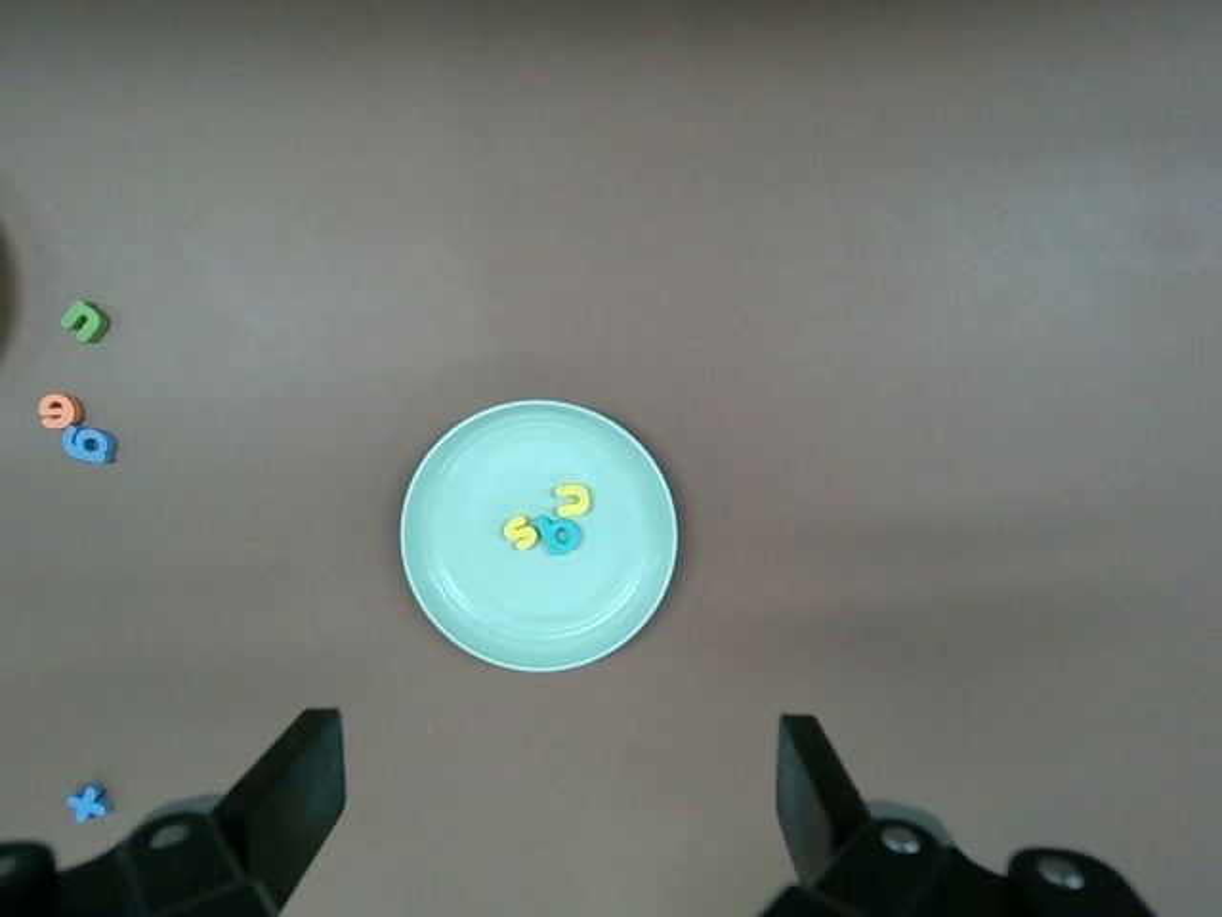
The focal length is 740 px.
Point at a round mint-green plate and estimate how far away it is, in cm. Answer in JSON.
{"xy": [531, 610], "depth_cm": 55.9}
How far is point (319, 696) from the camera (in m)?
0.571
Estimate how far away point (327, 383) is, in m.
0.546
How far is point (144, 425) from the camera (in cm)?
54.9
